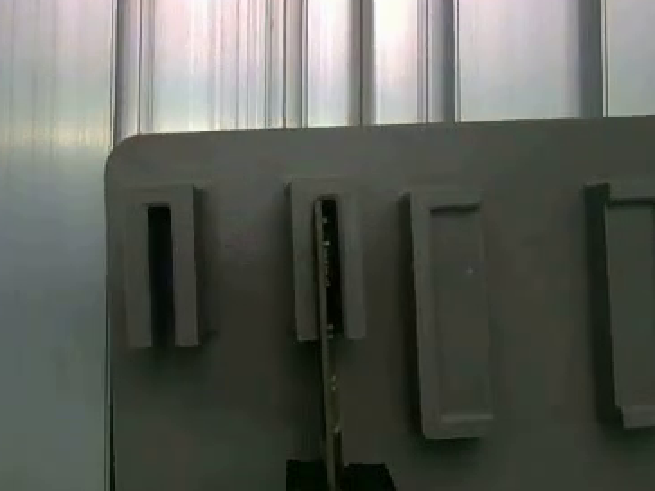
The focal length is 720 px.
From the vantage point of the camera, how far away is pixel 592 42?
19.3 cm

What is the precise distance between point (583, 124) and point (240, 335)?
0.333ft

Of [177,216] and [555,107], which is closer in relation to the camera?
[177,216]

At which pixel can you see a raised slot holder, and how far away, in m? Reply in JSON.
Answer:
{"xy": [305, 267], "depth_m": 0.164}

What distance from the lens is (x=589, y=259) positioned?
0.182 m

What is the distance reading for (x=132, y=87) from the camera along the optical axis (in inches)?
7.13

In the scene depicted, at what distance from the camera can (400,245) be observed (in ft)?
0.580

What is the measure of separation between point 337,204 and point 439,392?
0.052 meters

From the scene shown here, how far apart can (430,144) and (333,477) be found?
0.083m

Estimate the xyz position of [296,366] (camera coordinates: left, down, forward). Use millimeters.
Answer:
(8, 30, 177)

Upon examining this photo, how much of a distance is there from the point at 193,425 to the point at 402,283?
0.204 feet

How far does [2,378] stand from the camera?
6.95 inches

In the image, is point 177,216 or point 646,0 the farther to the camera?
point 646,0

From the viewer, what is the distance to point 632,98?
191mm

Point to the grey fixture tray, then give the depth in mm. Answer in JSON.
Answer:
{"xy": [216, 455], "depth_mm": 176}

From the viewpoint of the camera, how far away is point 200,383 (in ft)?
0.576

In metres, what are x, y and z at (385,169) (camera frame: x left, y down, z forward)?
(-0.014, -0.019, 0.178)

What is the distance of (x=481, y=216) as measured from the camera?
0.565 ft
